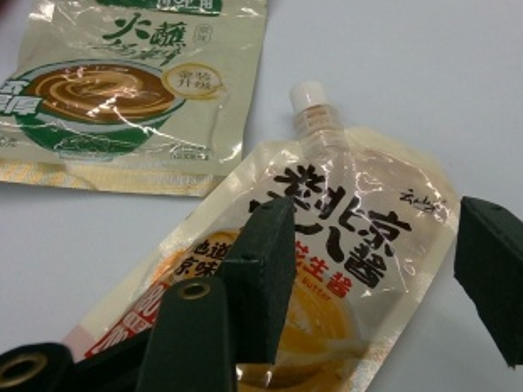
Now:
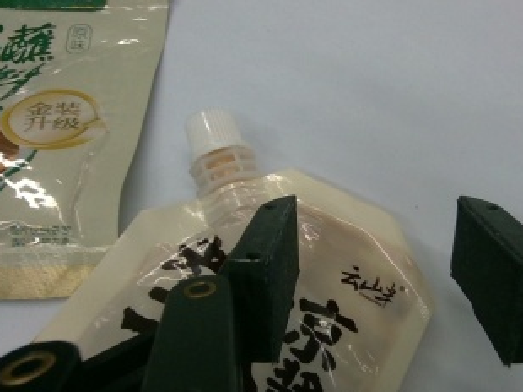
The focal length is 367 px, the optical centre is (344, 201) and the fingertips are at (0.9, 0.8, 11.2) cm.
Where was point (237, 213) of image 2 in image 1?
[325, 150]
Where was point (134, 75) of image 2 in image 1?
[244, 59]
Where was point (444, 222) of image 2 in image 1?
[474, 167]
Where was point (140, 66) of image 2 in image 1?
[248, 54]
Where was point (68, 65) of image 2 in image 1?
[197, 50]
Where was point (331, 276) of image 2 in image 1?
[392, 196]
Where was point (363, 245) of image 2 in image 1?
[417, 176]
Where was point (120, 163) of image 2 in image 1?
[239, 114]
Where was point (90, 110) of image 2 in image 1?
[216, 79]
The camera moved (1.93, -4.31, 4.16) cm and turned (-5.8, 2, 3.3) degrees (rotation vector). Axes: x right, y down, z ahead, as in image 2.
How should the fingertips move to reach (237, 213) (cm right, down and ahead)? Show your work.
In image 1: (325, 150)
Lens distortion: small
With the camera's turn undone = (325, 150) rotated by (5.8, -2, -3.3) degrees = (308, 113)
Parallax in y = 113 - 213 = -100 px
Pixels from centre = 113 - 201 = -88 px
Depth = (focal length × move down - pixels from centre × move ahead) / parallax = (367 × (-4.31) - (-88) × 4.16) / (-100) = (-1581.77 - (-366.08)) / (-100) = -1215.69 / (-100) = 12.2 cm
Right of the camera = (x - centre x) × depth / focal length = (237 - 344) × 12.2 / 367 = -3.6 cm
Down from the camera = (y - centre y) × depth / focal length = (213 - 201) × 12.2 / 367 = 0.4 cm
Offset = (right, down, depth) - fingertips = (-3.6, 0.4, 12.2) - (0.9, 0.8, 11.2) = (-4.5, -0.4, 1.0) cm
Between the fingers? maybe
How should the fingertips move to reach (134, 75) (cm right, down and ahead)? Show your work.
In image 1: (244, 59)
Lens distortion: small
With the camera's turn undone = (244, 59) rotated by (5.8, -2, -3.3) degrees = (216, 19)
Parallax in x = 216 - 134 = 82 px
Pixels from centre = 216 - 344 = -128 px
Depth = (focal length × move right - pixels from centre × move ahead) / parallax = (367 × 1.93 - (-128) × 4.16) / 82 = (708.31 - (-532.48)) / 82 = 1240.79 / 82 = 15.1 cm
Right of the camera = (x - centre x) × depth / focal length = (134 - 344) × 15.1 / 367 = -8.6 cm
Down from the camera = (y - centre y) × depth / focal length = (75 - 201) × 15.1 / 367 = -5.2 cm
Offset = (right, down, depth) - fingertips = (-8.6, -5.2, 15.1) - (0.9, 0.8, 11.2) = (-9.5, -6.0, 3.9) cm
Between the fingers? no
